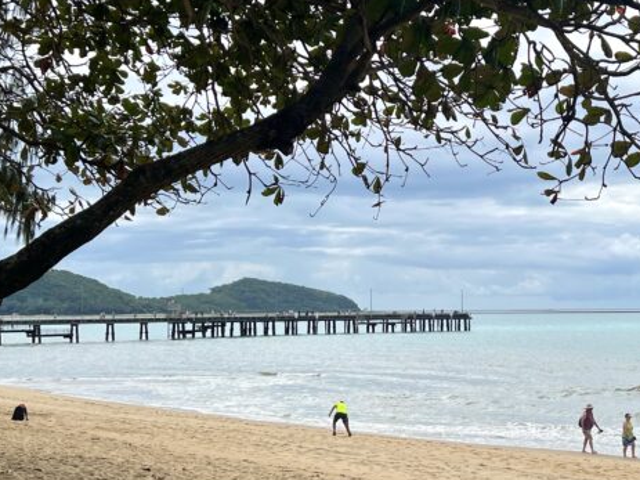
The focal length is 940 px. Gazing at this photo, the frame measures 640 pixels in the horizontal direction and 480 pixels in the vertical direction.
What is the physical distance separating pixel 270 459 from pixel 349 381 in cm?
3139

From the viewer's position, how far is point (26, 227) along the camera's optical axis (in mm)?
6829

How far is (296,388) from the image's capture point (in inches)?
1629

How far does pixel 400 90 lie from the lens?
5530 mm

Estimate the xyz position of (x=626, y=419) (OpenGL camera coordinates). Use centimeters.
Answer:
(658, -386, -1953)

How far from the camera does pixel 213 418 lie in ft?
86.5

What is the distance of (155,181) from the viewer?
4.35 meters

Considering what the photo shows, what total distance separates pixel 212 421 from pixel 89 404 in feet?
18.0

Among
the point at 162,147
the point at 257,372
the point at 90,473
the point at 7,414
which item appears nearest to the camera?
the point at 162,147

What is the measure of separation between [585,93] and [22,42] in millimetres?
3948

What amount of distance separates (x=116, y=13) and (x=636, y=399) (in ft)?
113

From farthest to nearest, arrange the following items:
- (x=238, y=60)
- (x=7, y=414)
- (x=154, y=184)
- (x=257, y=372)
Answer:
(x=257, y=372) → (x=7, y=414) → (x=238, y=60) → (x=154, y=184)

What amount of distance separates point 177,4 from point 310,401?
3119 centimetres

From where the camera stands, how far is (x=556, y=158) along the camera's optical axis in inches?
206

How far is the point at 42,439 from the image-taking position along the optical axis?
15508 mm

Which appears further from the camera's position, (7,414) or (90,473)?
(7,414)

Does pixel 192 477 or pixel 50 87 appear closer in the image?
pixel 50 87

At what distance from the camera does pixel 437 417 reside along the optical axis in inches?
1201

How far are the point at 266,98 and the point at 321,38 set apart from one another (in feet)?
3.38

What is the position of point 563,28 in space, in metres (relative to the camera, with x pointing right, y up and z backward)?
(1.07, 0.93, -4.05)

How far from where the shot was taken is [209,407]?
32163 mm

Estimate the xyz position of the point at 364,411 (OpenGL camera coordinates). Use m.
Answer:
(1.57, -5.89, -32.33)
